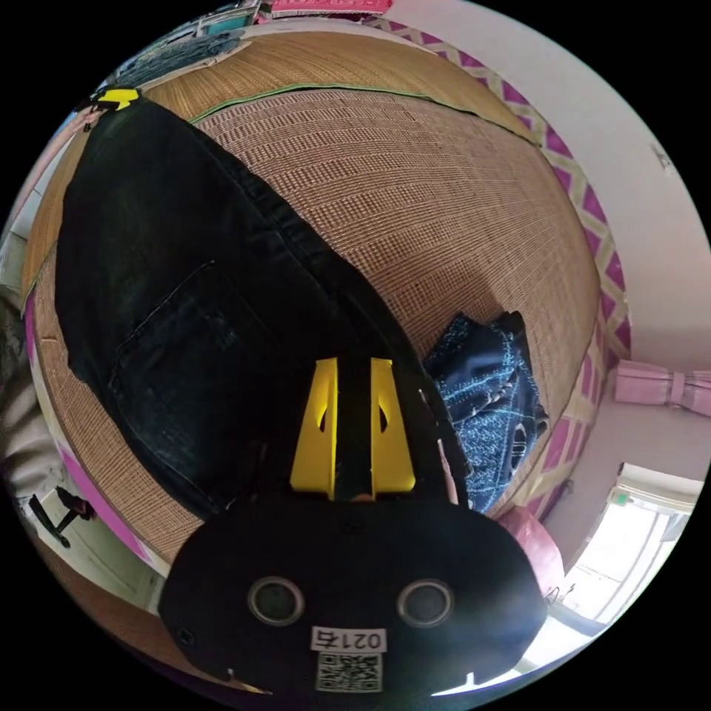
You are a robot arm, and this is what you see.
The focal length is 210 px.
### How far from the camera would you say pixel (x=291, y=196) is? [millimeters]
About 243 mm

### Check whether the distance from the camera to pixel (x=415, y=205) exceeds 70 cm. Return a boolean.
False

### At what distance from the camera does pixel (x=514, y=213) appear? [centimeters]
About 41.3 cm

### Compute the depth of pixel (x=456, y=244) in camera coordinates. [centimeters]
About 34.1 cm

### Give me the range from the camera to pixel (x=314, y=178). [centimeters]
About 25.1 cm

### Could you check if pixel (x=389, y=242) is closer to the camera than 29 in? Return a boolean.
True

